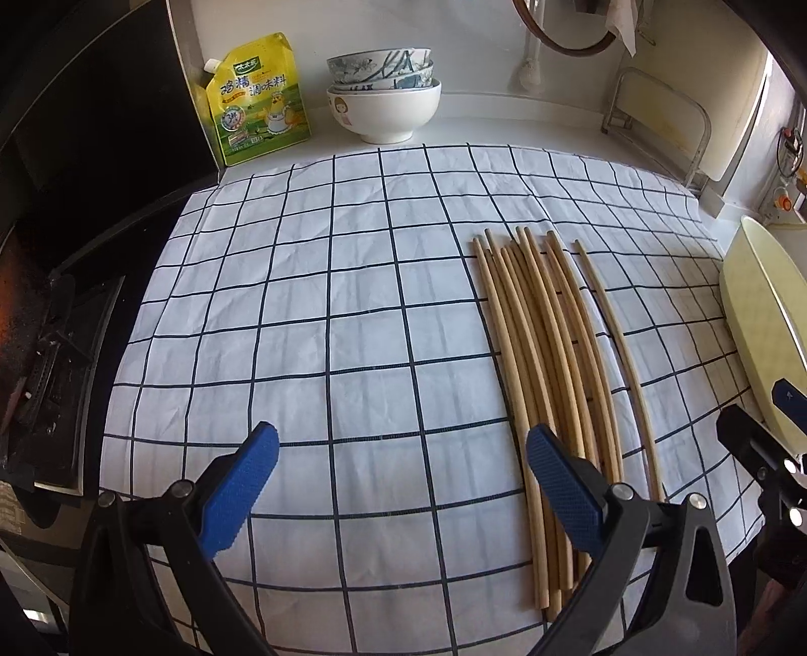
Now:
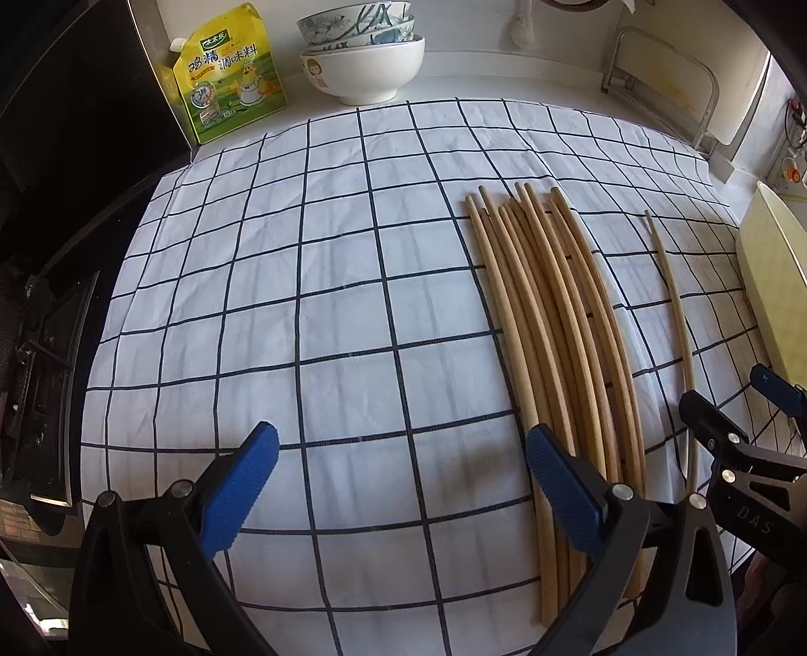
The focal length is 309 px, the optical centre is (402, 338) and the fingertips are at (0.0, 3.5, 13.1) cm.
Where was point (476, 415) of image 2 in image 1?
[477, 421]
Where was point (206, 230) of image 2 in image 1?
[238, 250]
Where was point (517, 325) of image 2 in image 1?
[513, 348]
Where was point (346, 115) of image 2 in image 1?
[368, 154]
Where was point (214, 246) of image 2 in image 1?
[248, 266]
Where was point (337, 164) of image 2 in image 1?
[360, 201]
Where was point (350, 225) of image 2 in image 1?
[373, 258]
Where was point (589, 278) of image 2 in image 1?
[576, 311]
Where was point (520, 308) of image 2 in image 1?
[516, 334]
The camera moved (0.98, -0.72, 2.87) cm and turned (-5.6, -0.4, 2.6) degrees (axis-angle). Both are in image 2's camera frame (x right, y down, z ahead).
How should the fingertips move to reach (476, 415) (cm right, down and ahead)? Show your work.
Match in image 1: (477, 421)
Lens distortion: small
Corrected for the turn = (477, 421) rotated by (5.6, 0.4, -2.6) degrees = (481, 386)
Parallax in y = 386 − 415 = -29 px
Pixels from centre = 386 − 338 = 48 px
Depth = (focal length × move down − pixels from centre × move ahead) / parallax = (309 × (-0.72) − 48 × 2.87) / (-29) = (-222.48 − 137.76) / (-29) = -360.24 / (-29) = 12.4 cm
Right of the camera ≈ 3.1 cm
Down from the camera ≈ 3.2 cm
From the fingertips = (right, down, depth) − fingertips = (3.1, 3.2, 12.4) − (0.0, 3.5, 13.1) = (3.1, -0.3, -0.7) cm
Between the fingers? maybe
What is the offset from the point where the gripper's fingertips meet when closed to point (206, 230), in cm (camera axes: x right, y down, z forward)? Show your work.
Match in image 1: (238, 250)
Lens distortion: too large to triangulate
Depth by eye ≈ 18.8 cm
Right of the camera ≈ -14.8 cm
Down from the camera ≈ -8.1 cm
From the fingertips = (right, down, depth) − fingertips = (-14.8, -8.1, 18.8) − (0.0, 3.5, 13.1) = (-14.8, -11.6, 5.7) cm
Between the fingers? no
